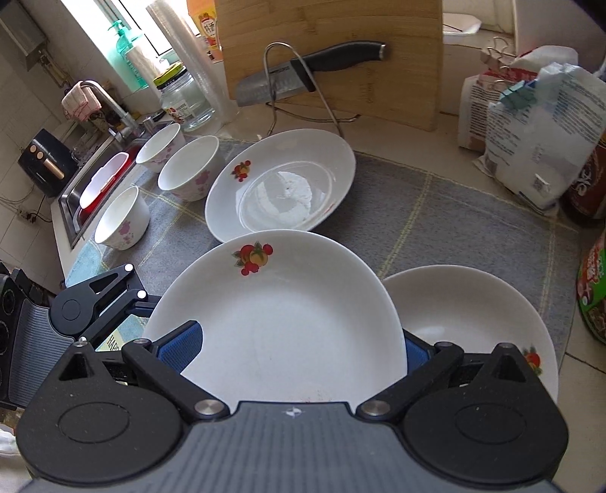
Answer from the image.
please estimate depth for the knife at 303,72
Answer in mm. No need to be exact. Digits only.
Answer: 276
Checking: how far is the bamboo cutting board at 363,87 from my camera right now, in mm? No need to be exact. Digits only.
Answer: 251
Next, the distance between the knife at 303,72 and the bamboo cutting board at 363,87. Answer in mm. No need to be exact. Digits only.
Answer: 77
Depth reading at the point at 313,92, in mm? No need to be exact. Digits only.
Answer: 300
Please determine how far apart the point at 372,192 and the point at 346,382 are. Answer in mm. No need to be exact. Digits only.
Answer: 210
